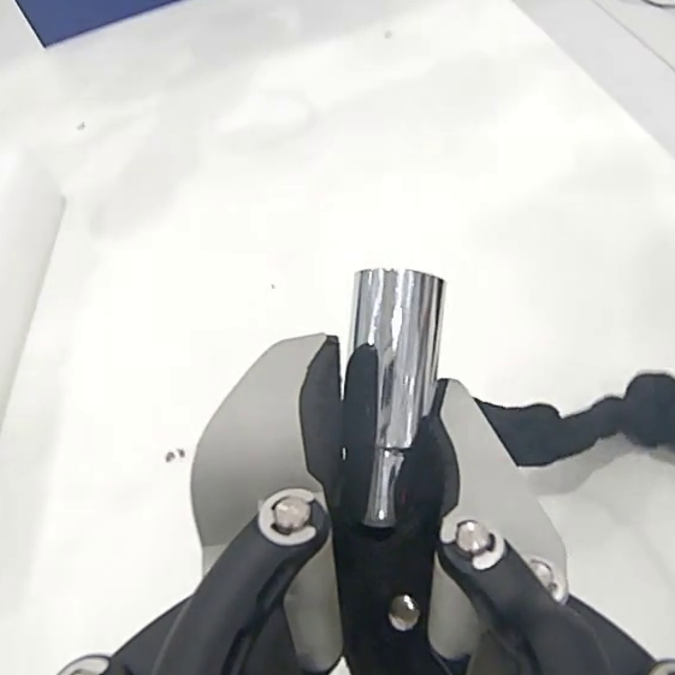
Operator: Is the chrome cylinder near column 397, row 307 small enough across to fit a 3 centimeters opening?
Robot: yes
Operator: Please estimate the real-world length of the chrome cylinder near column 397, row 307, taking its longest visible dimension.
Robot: 4.9 centimeters
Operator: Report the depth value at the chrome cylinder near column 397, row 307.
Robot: 11.1 centimeters
